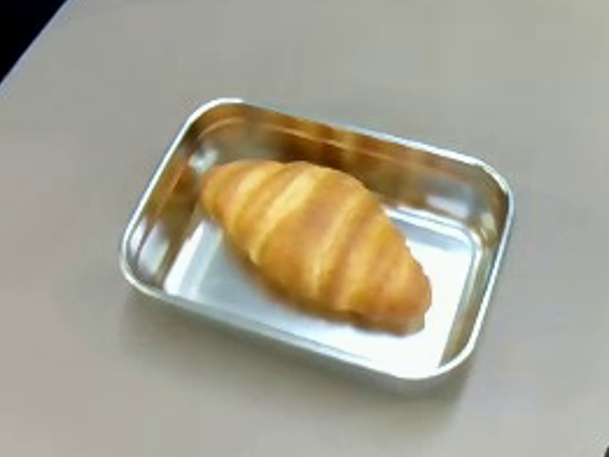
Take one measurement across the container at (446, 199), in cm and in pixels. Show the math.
Physical size ≈ 12.3 cm
Edge pixels: (280, 346), (352, 129)
Size in the image = √((352 - 280)² + (346 - 129)²) = 229 px
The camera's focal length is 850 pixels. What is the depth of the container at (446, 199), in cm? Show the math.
Depth = focal length × physical size / size in the image = 850 × 12.3 / 229 = 45.7 cm
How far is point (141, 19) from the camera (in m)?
0.570
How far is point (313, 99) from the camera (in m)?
0.530
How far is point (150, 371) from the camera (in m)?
0.444
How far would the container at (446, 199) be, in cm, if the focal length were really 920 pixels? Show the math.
Depth = focal length × physical size / size in the image = 920 × 12.3 / 229 = 49.4 cm
